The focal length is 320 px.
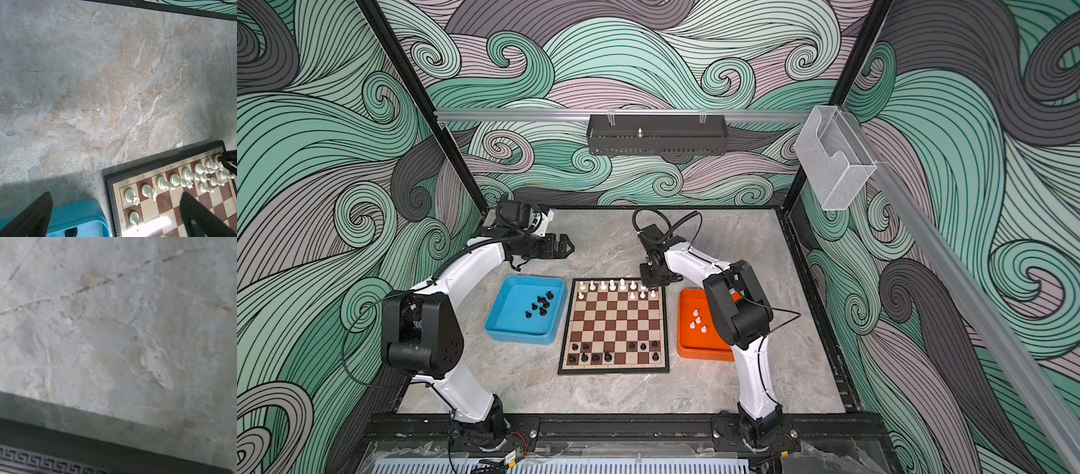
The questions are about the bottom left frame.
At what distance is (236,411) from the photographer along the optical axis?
0.350 feet

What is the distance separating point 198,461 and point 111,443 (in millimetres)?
30

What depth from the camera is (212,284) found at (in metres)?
0.10

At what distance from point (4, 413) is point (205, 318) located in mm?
75

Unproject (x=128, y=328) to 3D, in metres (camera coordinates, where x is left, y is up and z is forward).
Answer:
(-0.003, 0.008, 0.107)

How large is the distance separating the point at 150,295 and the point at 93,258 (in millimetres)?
21

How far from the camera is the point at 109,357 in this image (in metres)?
0.11

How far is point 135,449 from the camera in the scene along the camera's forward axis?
0.354ft

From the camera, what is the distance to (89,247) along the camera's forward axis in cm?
10.6

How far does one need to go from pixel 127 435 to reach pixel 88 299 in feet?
0.15

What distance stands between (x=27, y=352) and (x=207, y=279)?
0.06 meters

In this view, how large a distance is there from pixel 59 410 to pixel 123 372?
26 mm

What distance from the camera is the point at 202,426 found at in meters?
0.11

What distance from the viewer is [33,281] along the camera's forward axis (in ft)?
0.35

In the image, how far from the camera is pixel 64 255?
10.7 cm

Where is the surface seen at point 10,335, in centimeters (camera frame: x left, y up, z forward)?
(3.7, 0.6, 11.0)

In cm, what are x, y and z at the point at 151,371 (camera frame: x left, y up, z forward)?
(-1.1, -0.6, 10.7)
